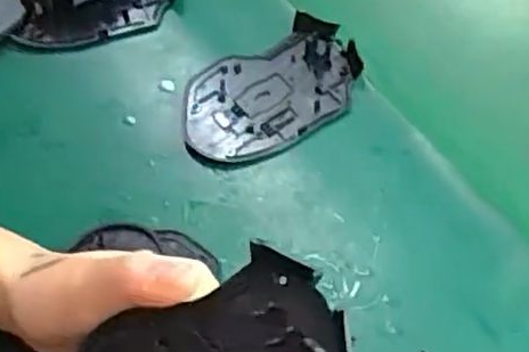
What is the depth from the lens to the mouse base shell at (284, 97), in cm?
45.6
